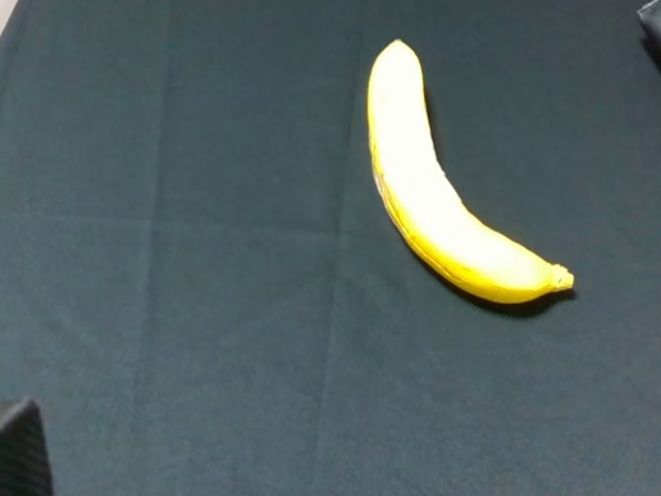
Distance of the banana at (432, 199) from camera < 600 millimeters?
Answer: yes
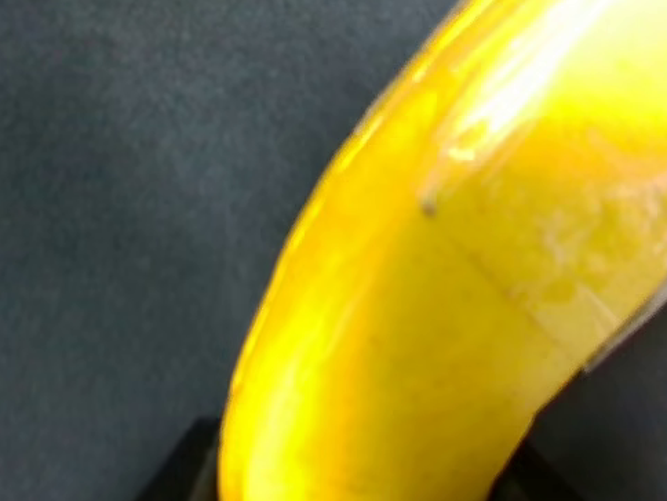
Distance of the banana at (416, 354) from camera < 120 millimeters?
Answer: yes
